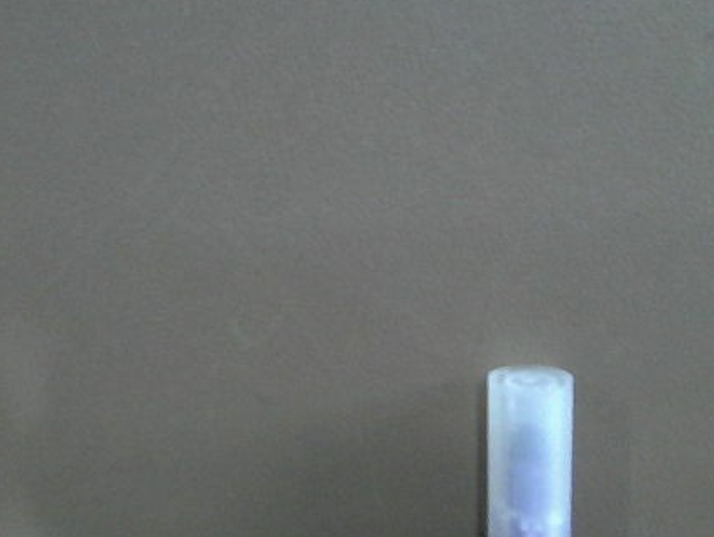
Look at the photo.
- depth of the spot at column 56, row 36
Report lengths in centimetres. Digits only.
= 14.4
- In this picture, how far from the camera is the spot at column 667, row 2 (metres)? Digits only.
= 0.139
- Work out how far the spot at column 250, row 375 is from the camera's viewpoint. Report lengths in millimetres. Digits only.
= 154
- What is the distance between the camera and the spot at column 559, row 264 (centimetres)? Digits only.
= 14.8
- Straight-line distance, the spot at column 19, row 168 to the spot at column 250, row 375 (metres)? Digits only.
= 0.059
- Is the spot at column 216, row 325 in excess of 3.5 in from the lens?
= Yes
